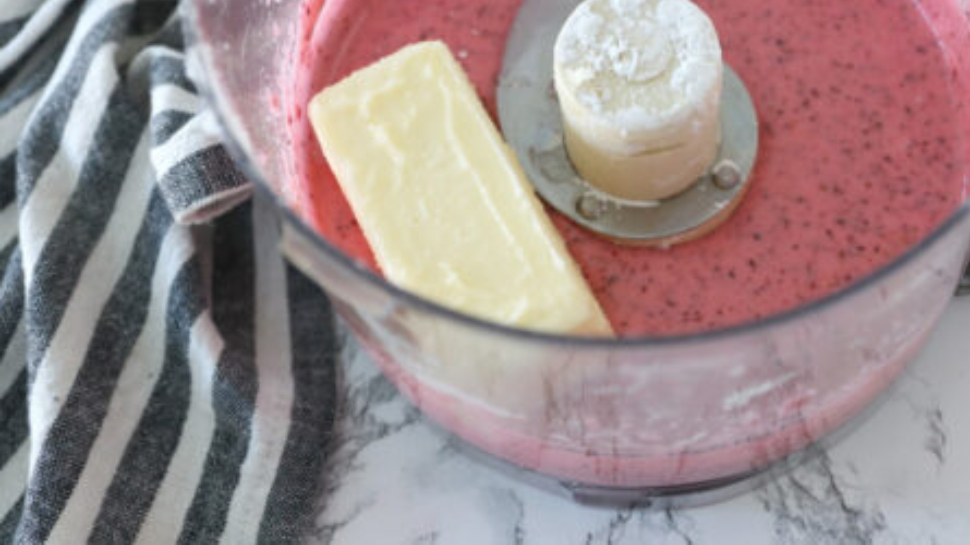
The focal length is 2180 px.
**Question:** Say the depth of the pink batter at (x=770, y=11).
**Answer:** 59.1 centimetres

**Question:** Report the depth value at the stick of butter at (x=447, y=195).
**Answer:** 51.6 centimetres

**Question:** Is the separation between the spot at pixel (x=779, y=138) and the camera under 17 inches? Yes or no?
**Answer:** no

